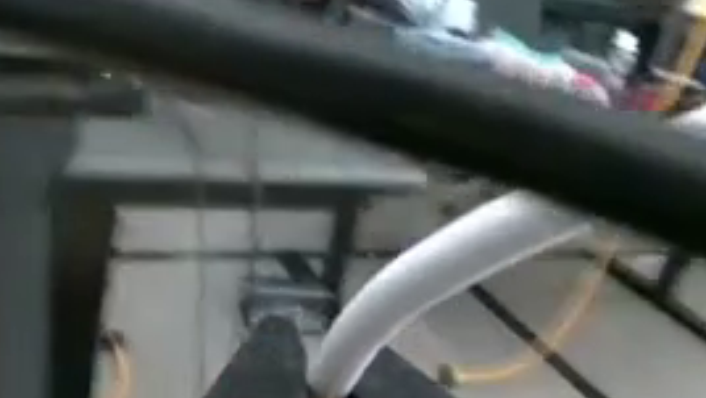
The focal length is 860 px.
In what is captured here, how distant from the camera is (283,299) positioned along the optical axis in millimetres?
2568

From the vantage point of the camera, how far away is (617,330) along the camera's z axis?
121.06 inches

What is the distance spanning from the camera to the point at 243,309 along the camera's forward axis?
2543 mm

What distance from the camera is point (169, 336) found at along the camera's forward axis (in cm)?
238.0

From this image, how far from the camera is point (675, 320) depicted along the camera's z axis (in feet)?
10.64

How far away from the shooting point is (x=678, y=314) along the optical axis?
329.3cm

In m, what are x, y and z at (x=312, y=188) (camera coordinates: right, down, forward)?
(-0.048, -0.011, 0.931)

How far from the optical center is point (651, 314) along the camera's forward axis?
325.0cm

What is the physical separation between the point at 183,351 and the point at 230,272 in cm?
50.8

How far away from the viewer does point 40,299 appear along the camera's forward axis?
0.47 metres

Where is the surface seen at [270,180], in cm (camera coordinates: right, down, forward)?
(-9.0, -1.9, 89.4)

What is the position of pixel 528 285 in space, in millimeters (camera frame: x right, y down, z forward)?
(629, 321, 3260)

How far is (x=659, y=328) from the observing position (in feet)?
10.39

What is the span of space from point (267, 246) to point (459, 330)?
2.329 ft
